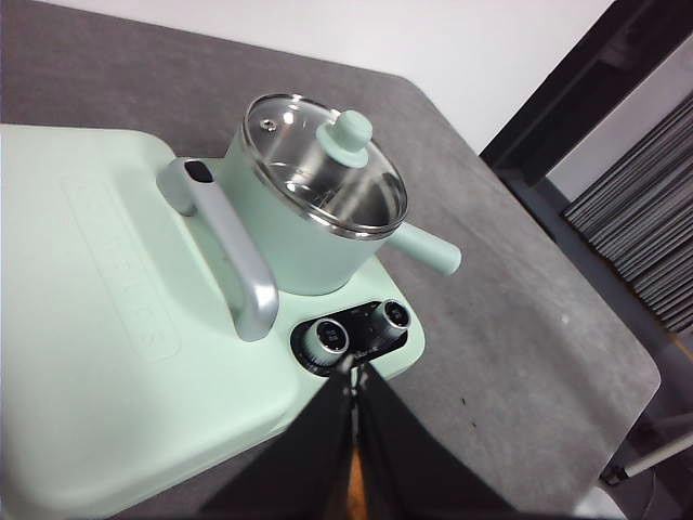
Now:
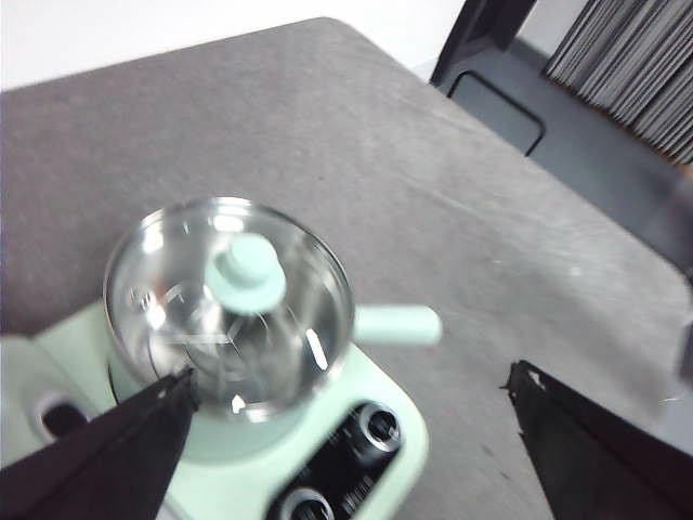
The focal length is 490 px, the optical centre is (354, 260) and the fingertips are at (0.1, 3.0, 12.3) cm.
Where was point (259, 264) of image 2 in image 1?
[361, 131]
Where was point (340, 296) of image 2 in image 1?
[395, 200]
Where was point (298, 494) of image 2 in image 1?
[327, 319]
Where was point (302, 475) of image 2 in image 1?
[331, 315]
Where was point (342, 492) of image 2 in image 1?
[356, 349]
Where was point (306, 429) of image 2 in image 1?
[338, 295]
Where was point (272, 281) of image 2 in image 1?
[360, 152]
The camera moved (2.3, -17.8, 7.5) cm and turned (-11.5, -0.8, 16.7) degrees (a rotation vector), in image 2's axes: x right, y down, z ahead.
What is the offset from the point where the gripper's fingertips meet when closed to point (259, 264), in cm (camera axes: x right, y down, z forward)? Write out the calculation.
Same point in image 1: (361, 131)
Lens distortion: small
Without the rotation = (361, 131) rotated by (11.5, 0.8, -16.7) degrees = (313, 23)
Shift in y = 23 - 264 = -241 px
Pixels from centre = 23 - 260 = -237 px
Depth = (focal length * move down - pixels from centre * move ahead) / shift = (490 * (-17.8) - (-237) * 7.5) / (-241) = (-8722 - (-1777.5)) / (-241) = -6944.5 / (-241) = 28.8 cm
Right of the camera = (x - centre x) * depth / focal length = (259 - 354) * 28.8 / 490 = -5.6 cm
Down from the camera = (y - centre y) * depth / focal length = (264 - 260) * 28.8 / 490 = 0.2 cm
Offset = (right, down, depth) - fingertips = (-5.6, 0.2, 28.8) - (0.1, 3.0, 12.3) = (-5.7, -2.8, 16.5) cm
If I closed now, would that point be between the fingertips? no
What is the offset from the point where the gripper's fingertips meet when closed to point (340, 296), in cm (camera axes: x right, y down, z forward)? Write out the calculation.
Same point in image 1: (395, 200)
Lens distortion: small
Without the rotation = (395, 200) rotated by (11.5, 0.8, -16.7) degrees = (369, 87)
Shift in y = 87 - 296 = -209 px
Pixels from centre = 87 - 260 = -173 px
Depth = (focal length * move down - pixels from centre * move ahead) / shift = (490 * (-17.8) - (-173) * 7.5) / (-209) = (-8722 - (-1297.5)) / (-209) = -7424.5 / (-209) = 35.5 cm
Right of the camera = (x - centre x) * depth / focal length = (340 - 354) * 35.5 / 490 = -1.0 cm
Down from the camera = (y - centre y) * depth / focal length = (296 - 260) * 35.5 / 490 = 2.6 cm
Offset = (right, down, depth) - fingertips = (-1.0, 2.6, 35.5) - (0.1, 3.0, 12.3) = (-1.1, -0.4, 23.2) cm
If I closed now, would that point be between the fingertips? no
